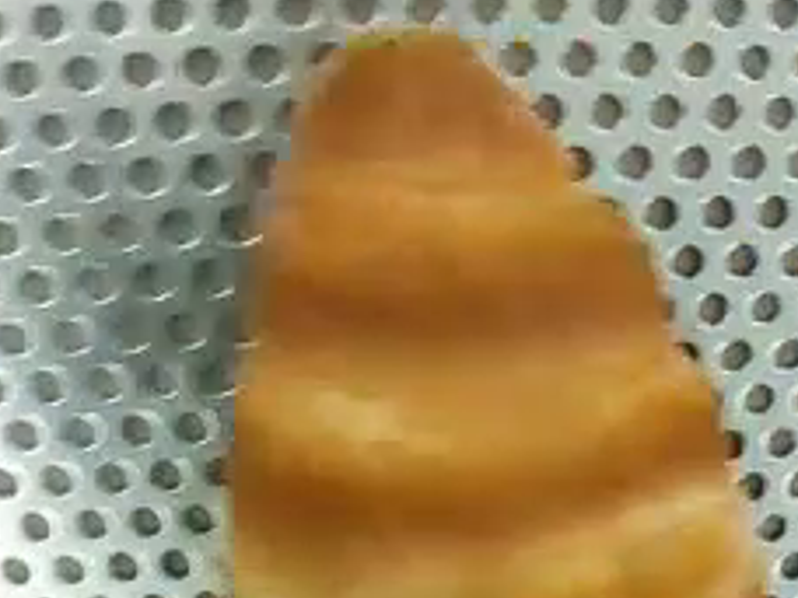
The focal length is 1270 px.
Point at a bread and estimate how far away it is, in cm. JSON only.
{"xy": [495, 585], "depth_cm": 13.7}
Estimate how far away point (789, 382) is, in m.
0.183
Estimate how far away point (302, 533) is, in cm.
13.9
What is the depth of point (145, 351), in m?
0.167
